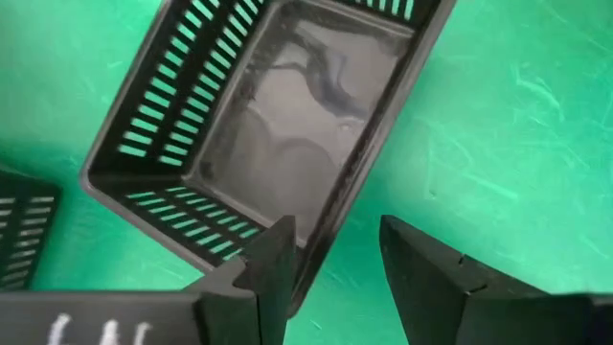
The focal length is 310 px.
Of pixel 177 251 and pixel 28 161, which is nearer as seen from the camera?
pixel 177 251

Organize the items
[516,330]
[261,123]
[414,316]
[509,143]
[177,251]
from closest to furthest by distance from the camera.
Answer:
[516,330]
[414,316]
[177,251]
[509,143]
[261,123]

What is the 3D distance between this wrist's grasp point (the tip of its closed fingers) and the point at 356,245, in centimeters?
4.7

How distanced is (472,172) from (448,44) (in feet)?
0.206

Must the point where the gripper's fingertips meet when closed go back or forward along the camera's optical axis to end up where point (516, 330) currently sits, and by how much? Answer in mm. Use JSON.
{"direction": "back", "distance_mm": 63}

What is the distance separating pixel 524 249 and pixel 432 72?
3.56 inches

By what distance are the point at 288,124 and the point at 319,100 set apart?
2.0 centimetres

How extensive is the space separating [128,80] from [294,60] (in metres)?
0.080

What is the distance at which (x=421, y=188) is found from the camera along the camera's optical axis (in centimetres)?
14.6

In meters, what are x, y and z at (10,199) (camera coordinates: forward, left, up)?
(0.162, 0.157, -0.013)

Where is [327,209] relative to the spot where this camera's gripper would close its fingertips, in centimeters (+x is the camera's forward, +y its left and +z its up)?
(4.4, 0.1, 0.1)

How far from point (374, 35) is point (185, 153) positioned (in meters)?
0.117

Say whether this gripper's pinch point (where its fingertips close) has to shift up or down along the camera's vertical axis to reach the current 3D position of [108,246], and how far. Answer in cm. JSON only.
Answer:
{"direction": "down", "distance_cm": 2.5}

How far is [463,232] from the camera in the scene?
5.52 inches

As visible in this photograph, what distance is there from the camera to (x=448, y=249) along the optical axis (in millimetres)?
77

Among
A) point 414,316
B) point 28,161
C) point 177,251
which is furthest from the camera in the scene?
point 28,161

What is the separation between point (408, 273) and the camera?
0.082 meters

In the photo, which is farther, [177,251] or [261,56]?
[261,56]

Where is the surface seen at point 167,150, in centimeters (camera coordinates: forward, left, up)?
(15.8, 7.2, 1.2)

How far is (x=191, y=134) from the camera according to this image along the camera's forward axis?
16.5 cm

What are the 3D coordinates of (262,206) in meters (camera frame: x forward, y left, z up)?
(0.162, 0.024, -0.017)

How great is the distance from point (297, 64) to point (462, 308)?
0.460 feet

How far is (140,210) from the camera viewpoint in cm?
13.0

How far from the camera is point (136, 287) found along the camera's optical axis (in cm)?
17.8

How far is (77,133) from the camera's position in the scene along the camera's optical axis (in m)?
0.199

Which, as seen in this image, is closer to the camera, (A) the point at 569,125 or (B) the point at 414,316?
(B) the point at 414,316

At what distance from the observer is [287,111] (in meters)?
0.164
